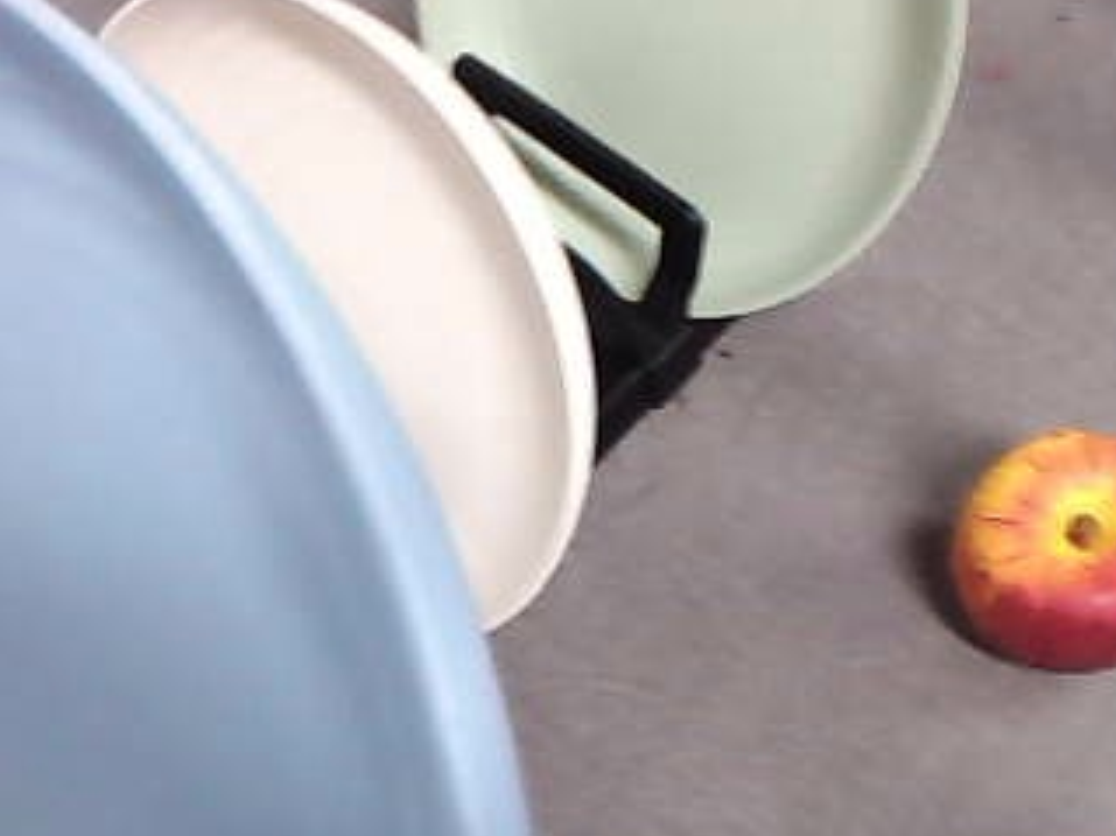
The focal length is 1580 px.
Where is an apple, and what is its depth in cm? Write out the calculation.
Location: (1075, 557)
Edges: (1079, 431), (1079, 669)
Size in pixels = 669 - 431 = 238 px
Physical size: about 7.4 cm
Depth = focal length * physical size / size in pixels = 1580 * 7.4 / 238 = 49.1 cm
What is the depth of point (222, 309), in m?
0.141
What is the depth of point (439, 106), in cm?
38.8
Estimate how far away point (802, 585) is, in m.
0.528
